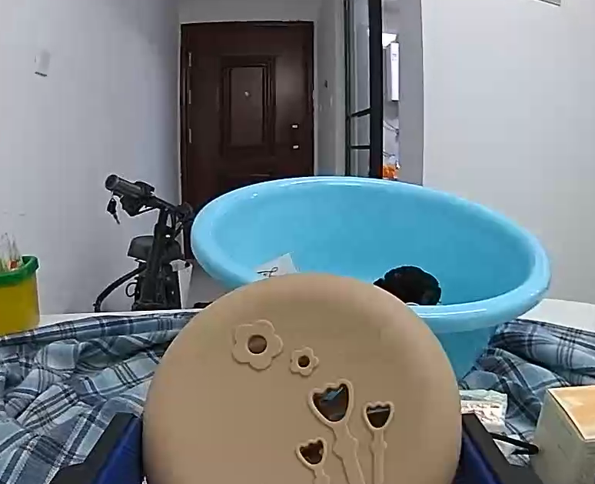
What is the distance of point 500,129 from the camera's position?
5.453ft

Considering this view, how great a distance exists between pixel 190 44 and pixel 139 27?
164.8 centimetres

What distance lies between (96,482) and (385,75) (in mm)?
2770

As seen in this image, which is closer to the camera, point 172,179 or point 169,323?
point 169,323

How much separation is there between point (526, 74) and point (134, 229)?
6.828 ft

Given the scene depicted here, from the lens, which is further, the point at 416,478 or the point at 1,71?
the point at 1,71

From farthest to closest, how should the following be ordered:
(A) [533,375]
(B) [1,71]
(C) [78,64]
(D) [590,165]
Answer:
(D) [590,165] > (C) [78,64] > (B) [1,71] > (A) [533,375]

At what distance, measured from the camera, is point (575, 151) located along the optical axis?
66.90 inches

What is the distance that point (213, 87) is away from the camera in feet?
13.56

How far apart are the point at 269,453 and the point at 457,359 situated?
26.1 cm

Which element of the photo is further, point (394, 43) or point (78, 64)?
point (394, 43)

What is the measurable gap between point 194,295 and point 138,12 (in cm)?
189.0

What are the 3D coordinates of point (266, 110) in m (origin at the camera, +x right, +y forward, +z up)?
(-0.282, 4.217, 1.209)

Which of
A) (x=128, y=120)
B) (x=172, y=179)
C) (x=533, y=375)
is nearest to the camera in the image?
(x=533, y=375)

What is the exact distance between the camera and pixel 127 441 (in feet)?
0.32

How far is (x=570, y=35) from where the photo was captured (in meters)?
1.61

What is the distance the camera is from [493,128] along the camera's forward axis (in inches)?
65.35

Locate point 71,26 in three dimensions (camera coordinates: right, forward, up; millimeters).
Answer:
(-807, 1445, 800)

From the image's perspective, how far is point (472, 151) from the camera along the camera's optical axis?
166.8 centimetres

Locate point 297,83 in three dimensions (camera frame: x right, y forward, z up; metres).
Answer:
(-0.003, 4.193, 1.464)

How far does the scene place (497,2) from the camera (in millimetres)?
1567

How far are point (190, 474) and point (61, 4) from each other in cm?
171.3

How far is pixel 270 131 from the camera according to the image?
4256mm
